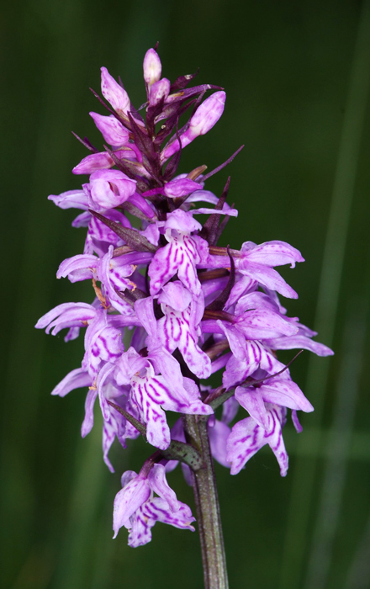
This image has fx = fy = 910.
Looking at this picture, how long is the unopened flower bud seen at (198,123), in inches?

0.7

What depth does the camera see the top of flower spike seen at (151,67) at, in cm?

16.4

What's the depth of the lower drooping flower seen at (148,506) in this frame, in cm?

17.0

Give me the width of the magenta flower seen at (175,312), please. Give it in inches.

1.9

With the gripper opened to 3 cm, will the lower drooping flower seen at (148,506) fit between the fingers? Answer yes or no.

Yes.

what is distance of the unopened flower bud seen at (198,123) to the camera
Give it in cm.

16.5

